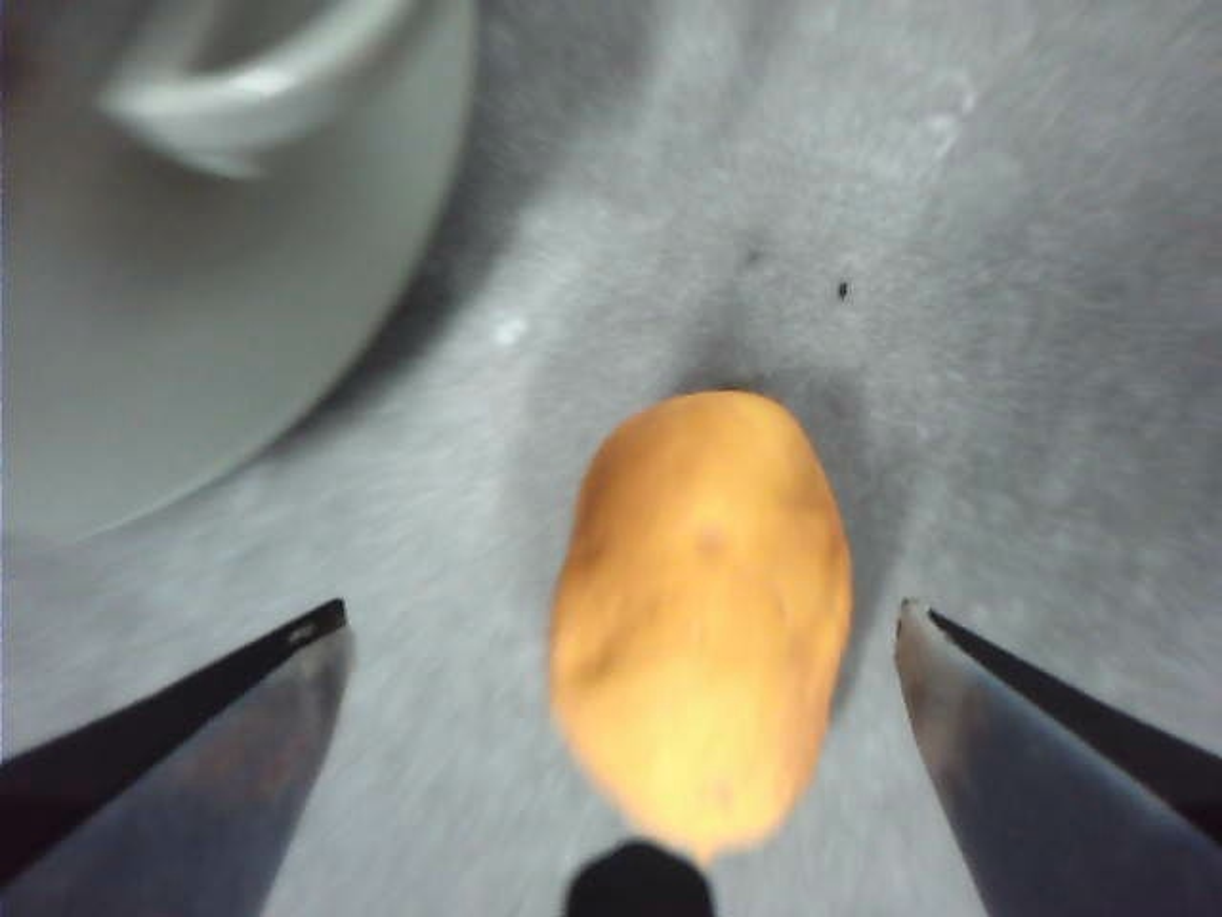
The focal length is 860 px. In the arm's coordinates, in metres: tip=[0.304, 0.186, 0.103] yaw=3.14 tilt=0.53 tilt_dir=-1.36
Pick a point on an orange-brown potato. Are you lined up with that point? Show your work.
Orange-brown potato: pixel (707, 583)
Going straight down, the gripper lands at: (635, 618)
Offset right in the picture ≈ 0.012 m
Offset up in the picture ≈ 0.006 m
Picture right, in the arm's axes = (cos(yaw), sin(yaw)) = (cos(3.14), sin(3.14)) = (-1.000, 0.002)
Picture up, in the arm's axes = (-sin(yaw), cos(yaw)) = (-0.002, -1.000)
Move = offset right × picture right + offset up × picture up = 0.012 × (-1.000, 0.002) + 0.006 × (-0.002, -1.000) = (-0.012, -0.006) m
Target = tip + move = (0.304, 0.186) + (-0.012, -0.006) = (0.292, 0.180) m
Length of the move = √((-0.012)² + (-0.006)²) = 0.013 m
Lined up (within 0.02 m)? 0.013 < 0.02, so yes
